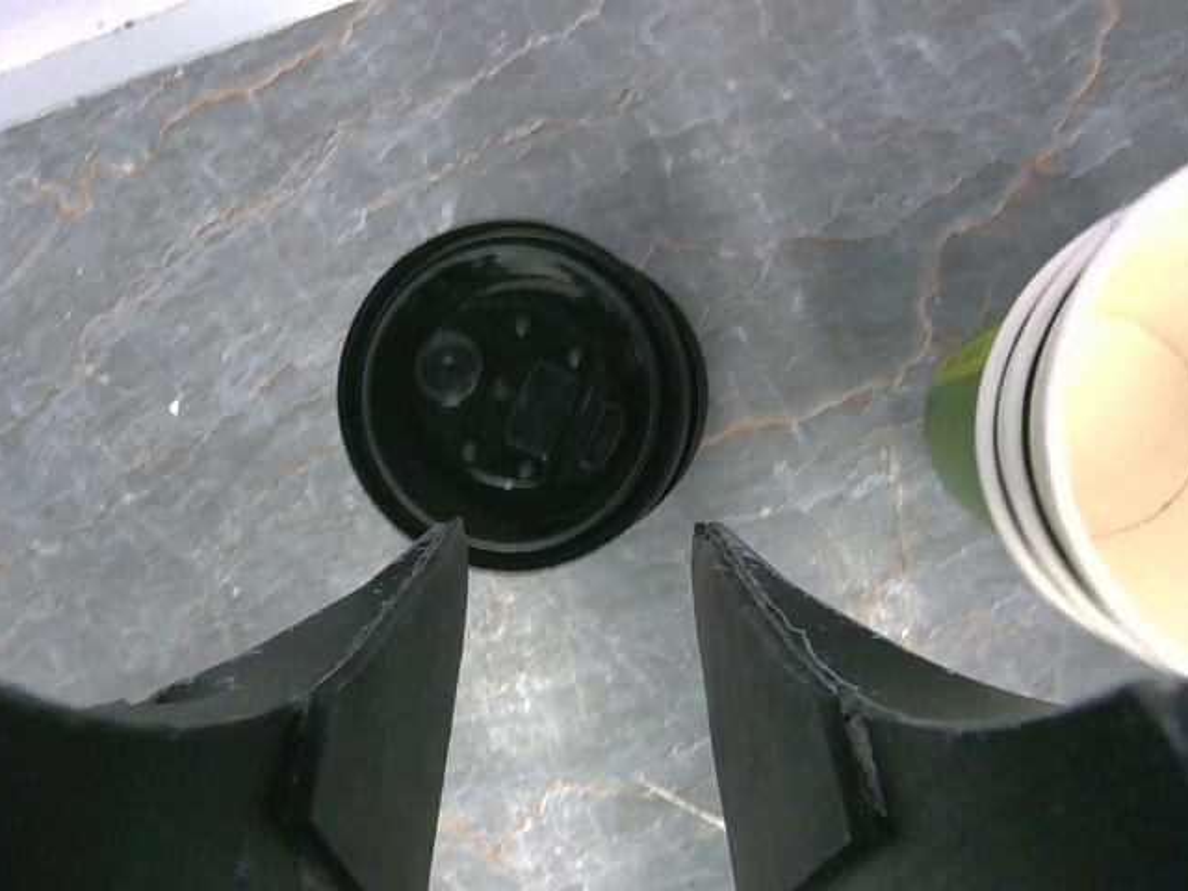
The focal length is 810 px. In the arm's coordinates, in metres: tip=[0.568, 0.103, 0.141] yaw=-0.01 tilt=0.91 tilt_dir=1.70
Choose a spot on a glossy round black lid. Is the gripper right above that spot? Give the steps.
Glossy round black lid: pixel (522, 366)
Spot straight below the gripper: (620, 514)
Offset right in the picture ~ -0.028 m
Offset up in the picture ~ 0.040 m
Picture right, in the arm's axes = (cos(yaw), sin(yaw)) = (cos(-0.01), sin(-0.01)) = (1.000, -0.010)
Picture up, in the arm's axes = (-sin(yaw), cos(yaw)) = (0.010, 1.000)
Move = offset right * picture right + offset up * picture up = -0.028 * (1.000, -0.010) + 0.040 * (0.010, 1.000) = (-0.028, 0.040) m
Target = tip + move = (0.568, 0.103) + (-0.028, 0.040) = (0.540, 0.143) m
Length of the move = sqrt((-0.028)**2 + 0.040**2) = 0.049 m
Lined up (within 0.02 m)? 0.049 >= 0.02, so no
